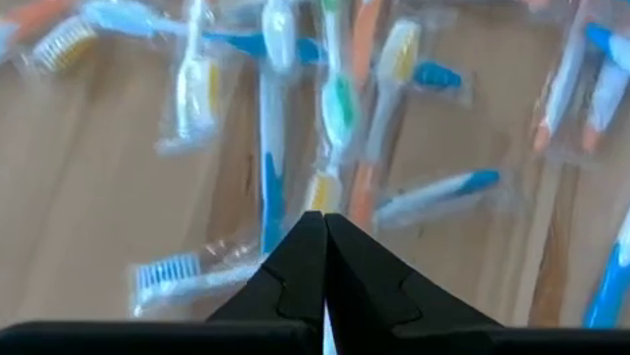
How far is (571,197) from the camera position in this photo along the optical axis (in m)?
0.236

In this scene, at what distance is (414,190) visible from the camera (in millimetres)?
225

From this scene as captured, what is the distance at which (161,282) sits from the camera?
0.631 ft

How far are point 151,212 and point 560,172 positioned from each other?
0.210 metres

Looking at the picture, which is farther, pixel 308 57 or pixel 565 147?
pixel 565 147

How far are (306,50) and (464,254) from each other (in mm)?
127

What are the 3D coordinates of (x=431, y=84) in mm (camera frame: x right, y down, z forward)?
(60, -48, 230)

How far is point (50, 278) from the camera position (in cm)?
19.8

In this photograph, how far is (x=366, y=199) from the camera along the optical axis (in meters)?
0.212

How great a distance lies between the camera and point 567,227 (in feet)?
0.769

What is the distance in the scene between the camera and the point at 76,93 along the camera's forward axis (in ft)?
0.680

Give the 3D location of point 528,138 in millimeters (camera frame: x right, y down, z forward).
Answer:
(111, -21, 236)

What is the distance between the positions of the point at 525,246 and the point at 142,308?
19.1cm

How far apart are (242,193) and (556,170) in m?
0.163

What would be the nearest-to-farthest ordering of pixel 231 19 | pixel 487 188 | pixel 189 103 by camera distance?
pixel 189 103
pixel 231 19
pixel 487 188

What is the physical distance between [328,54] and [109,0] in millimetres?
104

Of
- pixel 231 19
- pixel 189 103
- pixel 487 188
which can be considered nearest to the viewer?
pixel 189 103

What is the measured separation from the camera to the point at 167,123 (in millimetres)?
212

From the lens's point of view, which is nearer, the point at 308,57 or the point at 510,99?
the point at 308,57

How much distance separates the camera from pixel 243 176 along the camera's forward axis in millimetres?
213

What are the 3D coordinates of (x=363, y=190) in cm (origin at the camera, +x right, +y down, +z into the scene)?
(2.2, 0.6, 20.9)

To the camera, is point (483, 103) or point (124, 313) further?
point (483, 103)

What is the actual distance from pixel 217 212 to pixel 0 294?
0.108m
